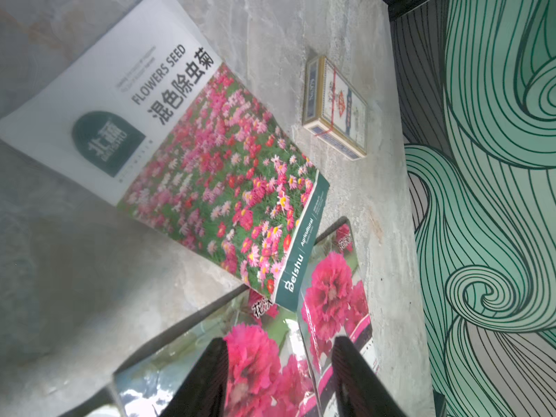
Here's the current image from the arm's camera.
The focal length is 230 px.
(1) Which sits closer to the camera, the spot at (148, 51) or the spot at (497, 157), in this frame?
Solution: the spot at (148, 51)
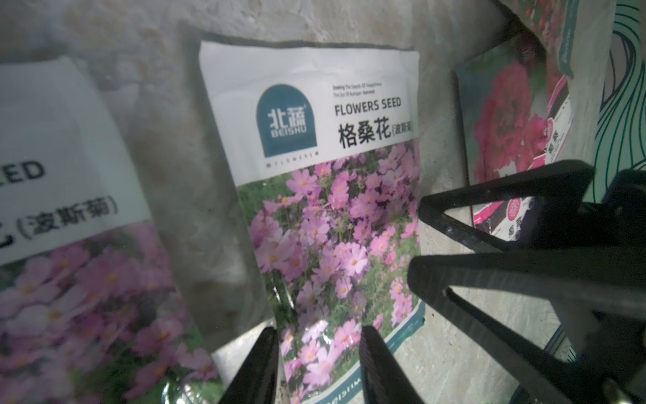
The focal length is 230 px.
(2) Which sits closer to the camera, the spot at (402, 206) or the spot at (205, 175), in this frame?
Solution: the spot at (205, 175)
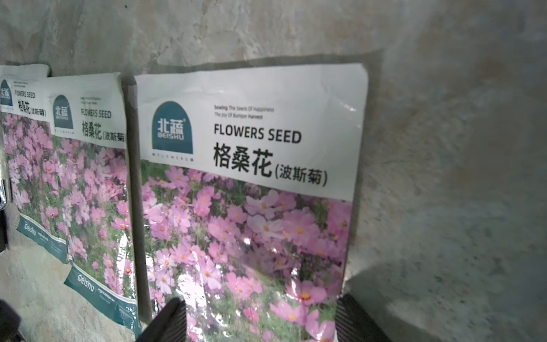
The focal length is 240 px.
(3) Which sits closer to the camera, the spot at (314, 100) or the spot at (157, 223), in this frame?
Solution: the spot at (314, 100)
